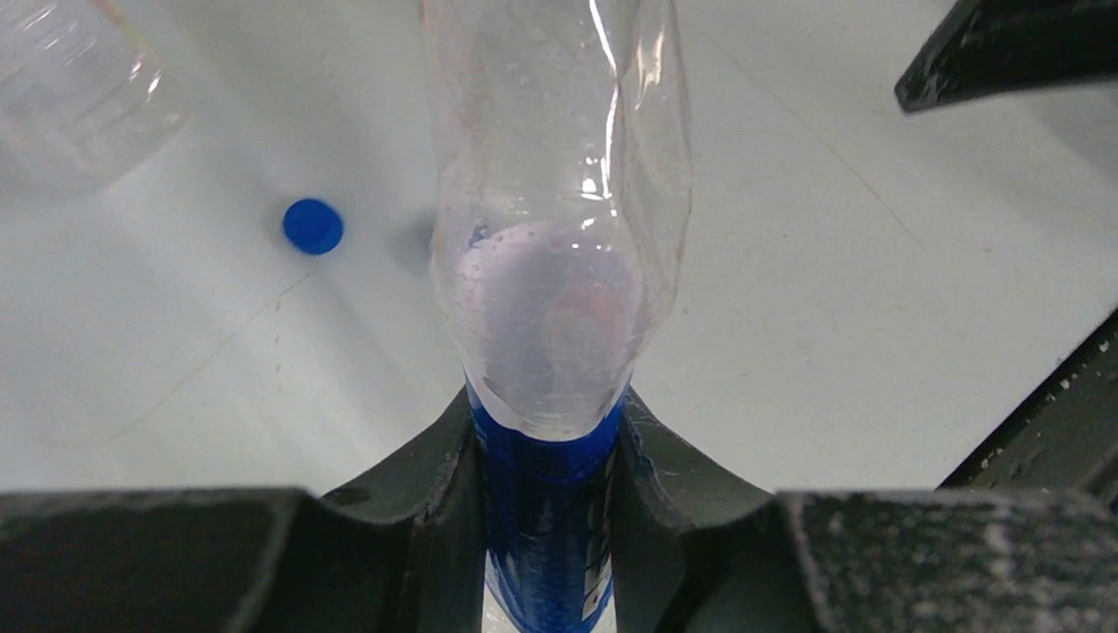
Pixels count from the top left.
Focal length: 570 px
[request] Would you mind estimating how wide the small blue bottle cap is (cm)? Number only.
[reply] 3.3
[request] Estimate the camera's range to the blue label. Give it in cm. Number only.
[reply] 9.5
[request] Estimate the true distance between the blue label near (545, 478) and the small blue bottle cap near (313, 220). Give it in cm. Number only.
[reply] 27.1
